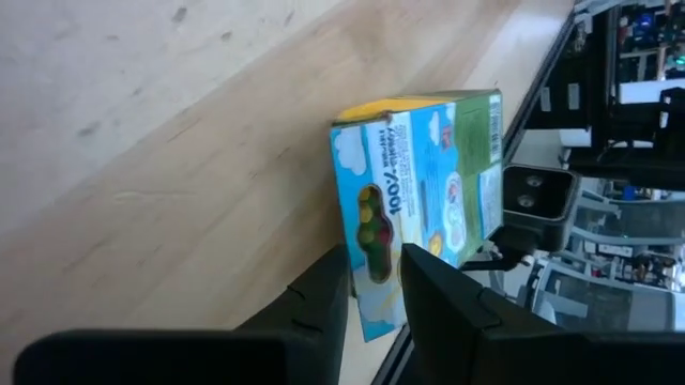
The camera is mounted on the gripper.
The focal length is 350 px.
As seen by the hand camera, should the hand move up or down to line up on the box located at [417, 143]?
A) up B) down
Answer: A)
What left-right shift would put the TCP in line with the box located at [417, 143]?
Answer: Right: 15 mm.
Give the along-axis distance from the fingertip plane to the box located at [417, 143].
Answer: 24 mm.
